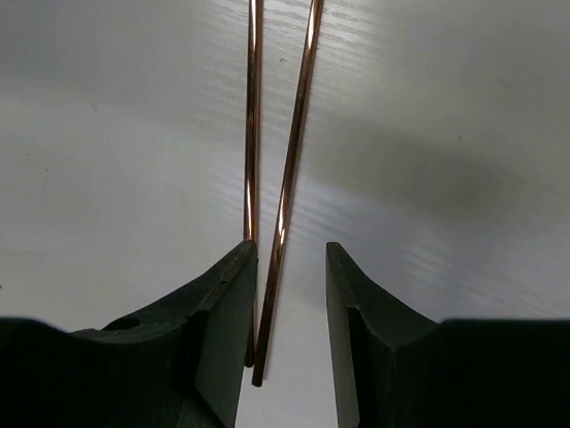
Q: whats closer to the camera the point at [429, 303] or the point at [66, 293]
Use a full sentence.
A: In the depth comparison of the point at [429, 303] and the point at [66, 293], the closer one is the point at [429, 303].
Q: Tell me how far into the scene the point at [217, 7] sits, measured from the camera. (Unit: centimeters) Tell me briefly.
A: The depth of the point at [217, 7] is 16.3 cm.
Q: From this vantage point, how far off is the point at [444, 186]? (Unit: centimeters) Use a full sentence.
A: Relative to the camera, the point at [444, 186] sits at a depth of 16.7 cm.
Q: Between the point at [349, 13] and the point at [129, 73], which is at greater depth? Use a full sentence.
A: Between the point at [349, 13] and the point at [129, 73], the one lying at greater depth is the point at [129, 73].
Q: Using depth, how far is the point at [217, 7] from the point at [429, 303]? (Unit: centimeters) Use a full sentence.
A: The vector from the point at [217, 7] to the point at [429, 303] has a length of 16.1 cm.
